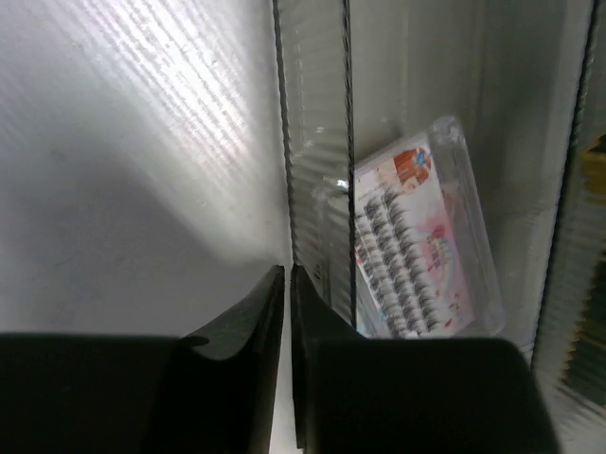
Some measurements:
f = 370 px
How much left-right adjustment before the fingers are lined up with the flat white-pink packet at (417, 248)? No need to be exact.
0.06m right
